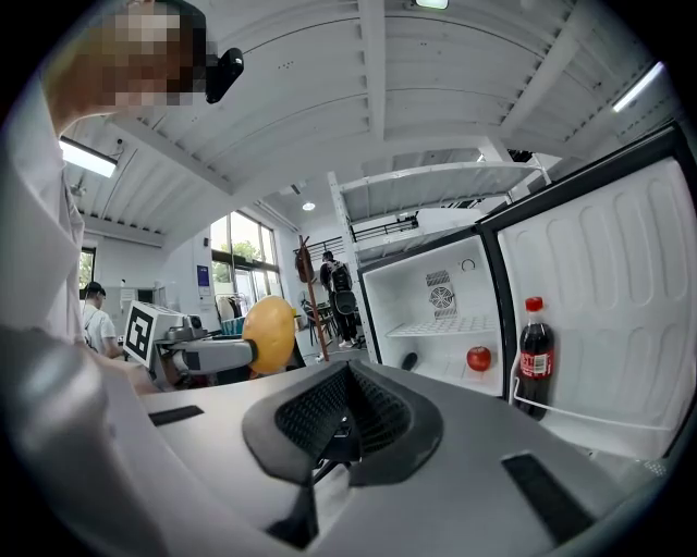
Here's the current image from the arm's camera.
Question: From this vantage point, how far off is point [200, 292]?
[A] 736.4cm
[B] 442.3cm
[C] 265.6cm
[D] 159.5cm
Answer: C

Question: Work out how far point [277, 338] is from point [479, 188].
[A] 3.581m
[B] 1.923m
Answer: B

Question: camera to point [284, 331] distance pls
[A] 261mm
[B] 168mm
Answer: B

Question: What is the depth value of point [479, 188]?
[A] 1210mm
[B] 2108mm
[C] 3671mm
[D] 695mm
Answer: A

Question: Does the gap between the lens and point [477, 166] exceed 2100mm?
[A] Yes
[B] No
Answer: B

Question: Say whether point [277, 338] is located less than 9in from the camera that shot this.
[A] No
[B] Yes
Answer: B

